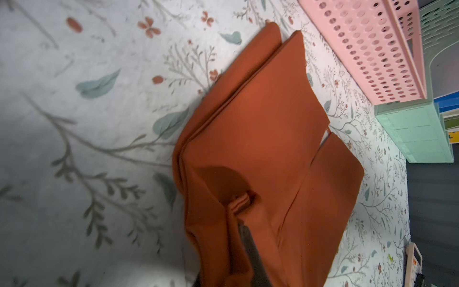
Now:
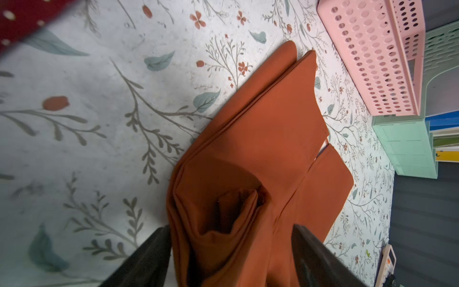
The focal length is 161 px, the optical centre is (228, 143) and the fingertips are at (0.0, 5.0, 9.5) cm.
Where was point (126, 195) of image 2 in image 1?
[62, 270]
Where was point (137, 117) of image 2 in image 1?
[71, 163]
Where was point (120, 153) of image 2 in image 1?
[47, 217]
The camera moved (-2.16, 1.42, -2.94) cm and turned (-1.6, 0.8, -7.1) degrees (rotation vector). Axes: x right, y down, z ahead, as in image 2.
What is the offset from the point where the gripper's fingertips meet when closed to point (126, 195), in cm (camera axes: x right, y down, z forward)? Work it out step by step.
Match in image 1: (62, 270)
Lens distortion: small
Without the rotation = (62, 270) rotated by (1.6, -0.8, 7.1) degrees = (46, 243)
Shift in x = 46 - 126 = -80 px
Pixels from centre = 46 - 228 = -182 px
Depth = (focal length * move right - pixels from centre * move ahead) / shift = (161 * (-2.16) - (-182) * (-2.94)) / (-80) = (-347.76 - 535.08) / (-80) = -882.84 / (-80) = 11.0 cm
Right of the camera ~ -7.0 cm
Down from the camera ~ 3.3 cm
From the fingertips = (right, down, depth) - fingertips = (-7.0, 3.3, 11.0) - (0.0, 5.0, 9.5) = (-7.0, -1.7, 1.5) cm
Would closing now pinch that exact spot? no
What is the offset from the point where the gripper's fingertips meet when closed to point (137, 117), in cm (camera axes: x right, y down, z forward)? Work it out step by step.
Match in image 1: (71, 163)
Lens distortion: small
Without the rotation = (71, 163) rotated by (1.6, -0.8, 7.1) degrees = (66, 139)
Shift in x = 66 - 137 = -71 px
Pixels from centre = 66 - 228 = -162 px
Depth = (focal length * move right - pixels from centre * move ahead) / shift = (161 * (-2.16) - (-162) * (-2.94)) / (-71) = (-347.76 - 476.28) / (-71) = -824.04 / (-71) = 11.6 cm
Right of the camera ~ -6.6 cm
Down from the camera ~ -1.7 cm
From the fingertips = (right, down, depth) - fingertips = (-6.6, -1.7, 11.6) - (0.0, 5.0, 9.5) = (-6.6, -6.7, 2.1) cm
Would closing now pinch that exact spot? no
